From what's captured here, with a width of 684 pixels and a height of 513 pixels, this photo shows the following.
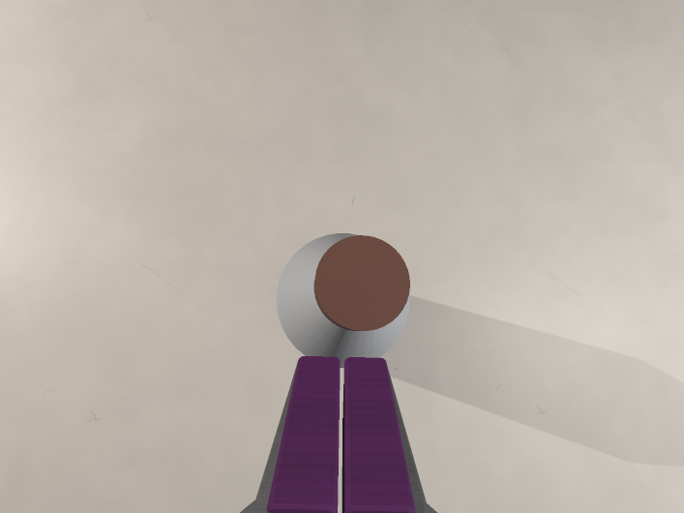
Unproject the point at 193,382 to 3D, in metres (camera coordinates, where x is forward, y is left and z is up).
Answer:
(0.270, 0.112, -0.096)

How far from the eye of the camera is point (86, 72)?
1.026ft

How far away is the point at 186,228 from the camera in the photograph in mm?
293

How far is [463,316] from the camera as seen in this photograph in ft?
0.988

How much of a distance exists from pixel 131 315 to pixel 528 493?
33.9cm

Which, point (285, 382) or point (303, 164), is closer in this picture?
point (285, 382)

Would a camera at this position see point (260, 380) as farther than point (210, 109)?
No

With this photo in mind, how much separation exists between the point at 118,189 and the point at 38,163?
0.068 metres

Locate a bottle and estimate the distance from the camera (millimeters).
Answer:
(346,294), 110 millimeters

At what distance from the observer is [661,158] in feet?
1.159

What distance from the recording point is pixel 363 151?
0.323 metres

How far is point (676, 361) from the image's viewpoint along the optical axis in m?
0.312

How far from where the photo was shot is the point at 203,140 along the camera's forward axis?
0.310 meters

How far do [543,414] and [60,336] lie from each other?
383 millimetres

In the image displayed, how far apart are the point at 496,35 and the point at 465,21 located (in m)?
0.035

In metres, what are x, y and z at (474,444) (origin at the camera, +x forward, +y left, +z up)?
(0.281, -0.105, -0.149)

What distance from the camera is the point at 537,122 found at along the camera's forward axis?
34.8cm

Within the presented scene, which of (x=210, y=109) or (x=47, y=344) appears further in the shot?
(x=210, y=109)
